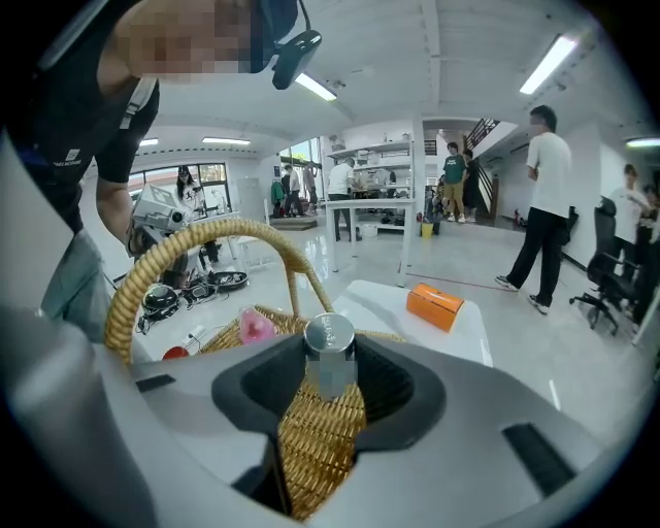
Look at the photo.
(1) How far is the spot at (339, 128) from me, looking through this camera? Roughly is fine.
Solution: Maybe 3.3 m.
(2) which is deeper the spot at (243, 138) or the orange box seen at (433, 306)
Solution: The spot at (243, 138), by depth.
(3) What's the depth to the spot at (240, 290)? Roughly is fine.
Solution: Somewhere near 1.5 m.
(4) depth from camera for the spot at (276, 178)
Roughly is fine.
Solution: 5.6 m, roughly.
